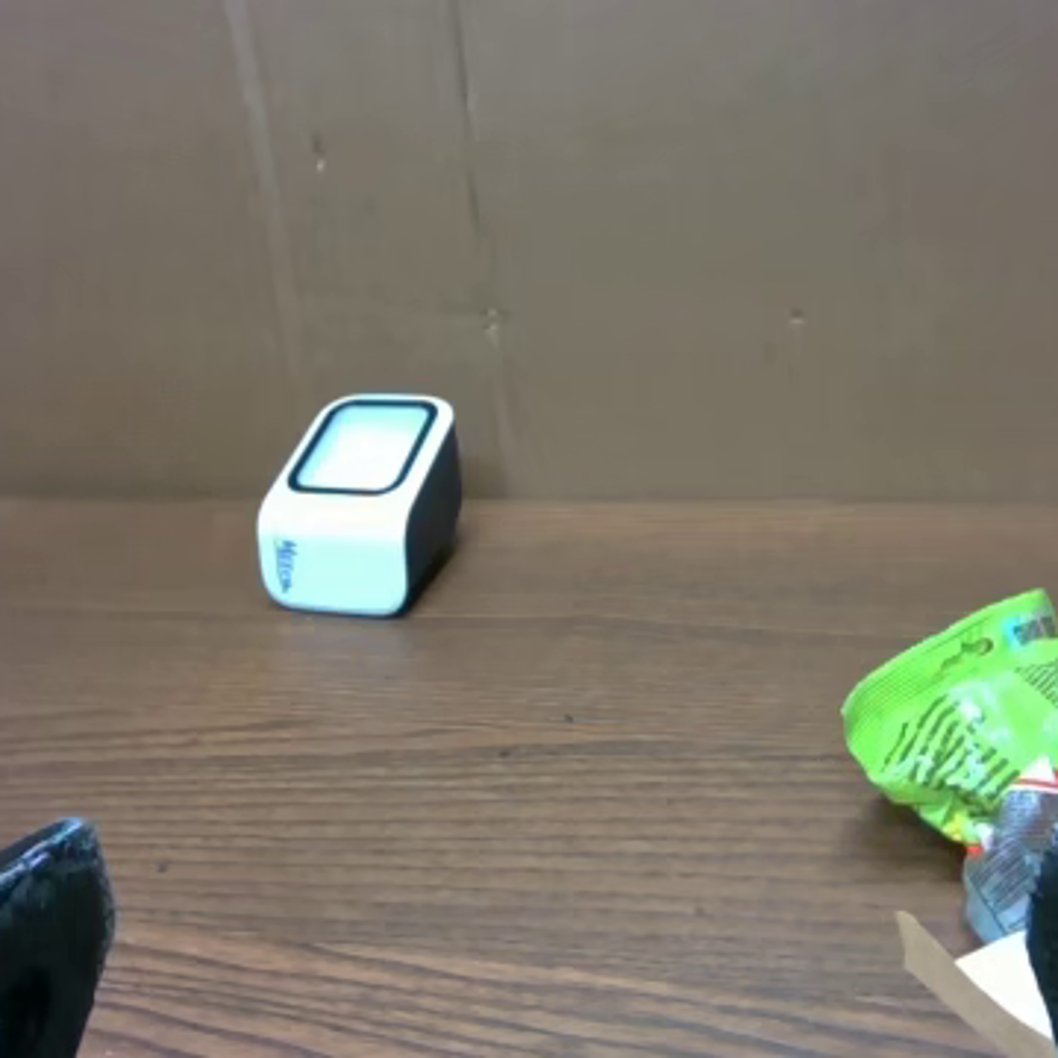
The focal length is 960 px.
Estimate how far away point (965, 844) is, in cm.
31.9
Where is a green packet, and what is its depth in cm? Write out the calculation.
Pixel: (988, 703)
Edge pixels: (939, 637), (1035, 763)
Apparent span = √((1035 - 939)² + (763 - 637)²) = 158 px
True span ≈ 5.5 cm
Distance from the camera = focal length · true span / apparent span = 960 · 5.5 / 158 = 33.4 cm
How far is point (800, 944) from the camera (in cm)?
30.8
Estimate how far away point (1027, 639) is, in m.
0.370
